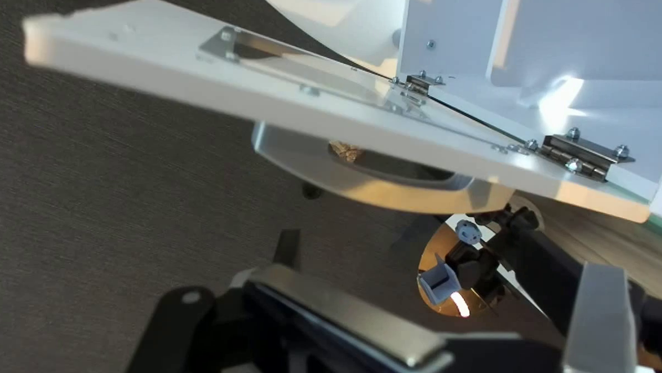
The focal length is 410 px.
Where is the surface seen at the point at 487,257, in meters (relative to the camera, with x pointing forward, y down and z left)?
(1.299, 0.227, -0.501)

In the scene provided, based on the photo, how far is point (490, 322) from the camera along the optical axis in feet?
6.671

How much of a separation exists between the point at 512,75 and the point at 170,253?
1.289m

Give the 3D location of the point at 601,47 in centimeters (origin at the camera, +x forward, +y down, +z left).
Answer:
(30.7, -10.5, -20.5)

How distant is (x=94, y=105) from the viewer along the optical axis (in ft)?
3.644

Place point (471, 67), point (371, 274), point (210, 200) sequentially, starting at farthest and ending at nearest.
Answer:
point (371, 274) > point (210, 200) > point (471, 67)

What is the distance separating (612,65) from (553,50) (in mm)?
51

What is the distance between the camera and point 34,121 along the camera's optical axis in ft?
3.558

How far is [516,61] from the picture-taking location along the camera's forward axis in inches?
12.16

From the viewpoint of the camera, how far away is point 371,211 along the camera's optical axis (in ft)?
5.027

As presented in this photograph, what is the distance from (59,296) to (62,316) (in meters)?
0.086

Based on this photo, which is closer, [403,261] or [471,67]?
[471,67]

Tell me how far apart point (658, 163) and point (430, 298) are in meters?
1.143

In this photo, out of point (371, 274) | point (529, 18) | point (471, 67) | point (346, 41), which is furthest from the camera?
point (371, 274)

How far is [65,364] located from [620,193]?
1.758 meters

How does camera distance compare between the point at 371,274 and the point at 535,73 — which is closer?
the point at 535,73

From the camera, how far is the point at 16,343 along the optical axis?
1.346m

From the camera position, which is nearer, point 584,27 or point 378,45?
point 584,27

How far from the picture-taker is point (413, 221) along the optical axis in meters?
1.620

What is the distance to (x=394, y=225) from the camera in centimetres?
159.8

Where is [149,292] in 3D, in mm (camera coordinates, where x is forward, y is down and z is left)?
(1406, 368, 628)

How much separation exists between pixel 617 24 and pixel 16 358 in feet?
5.903

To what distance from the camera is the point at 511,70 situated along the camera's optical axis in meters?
0.312
